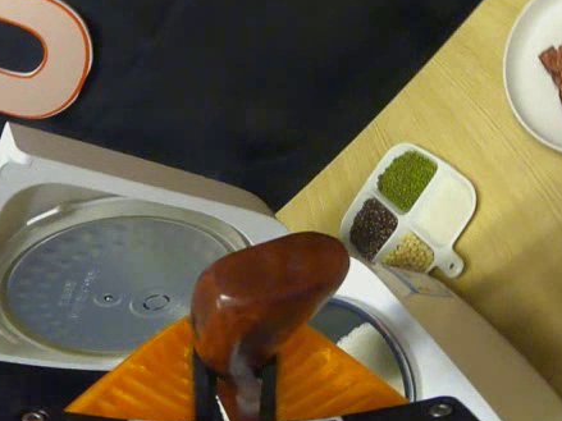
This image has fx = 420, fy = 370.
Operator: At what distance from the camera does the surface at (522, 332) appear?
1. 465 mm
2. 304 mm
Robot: 2. 304 mm
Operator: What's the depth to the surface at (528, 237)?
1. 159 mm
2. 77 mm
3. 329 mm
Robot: 3. 329 mm
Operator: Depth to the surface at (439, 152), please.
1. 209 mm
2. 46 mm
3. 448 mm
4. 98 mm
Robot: 3. 448 mm
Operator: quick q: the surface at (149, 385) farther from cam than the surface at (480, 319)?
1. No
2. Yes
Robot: 1. No
